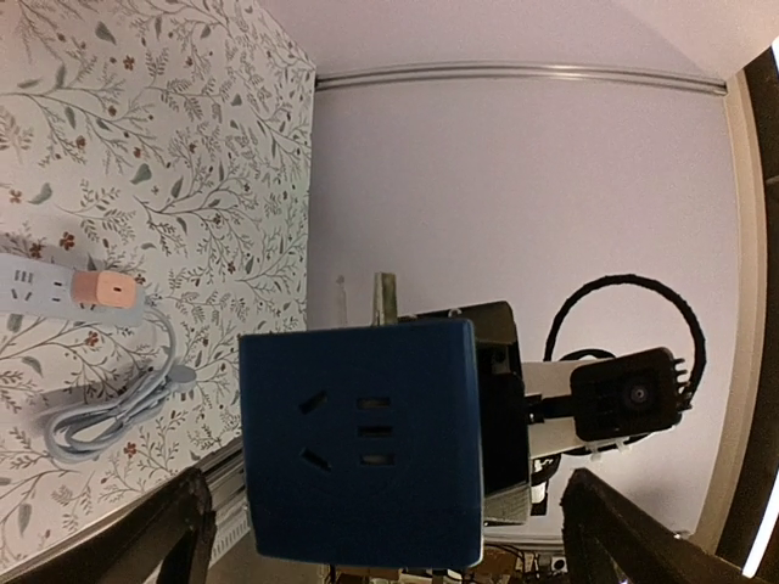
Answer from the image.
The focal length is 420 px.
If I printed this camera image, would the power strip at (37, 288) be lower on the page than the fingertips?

No.

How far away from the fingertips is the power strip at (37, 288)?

The power strip is 0.316 meters away.

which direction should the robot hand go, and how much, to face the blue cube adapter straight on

0.006 meters to the left and 0.024 meters up, then it's aligned.

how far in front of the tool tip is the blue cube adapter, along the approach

0.006 meters from the fingertips.

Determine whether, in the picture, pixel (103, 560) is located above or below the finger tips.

In the picture, pixel (103, 560) is below the finger tips.

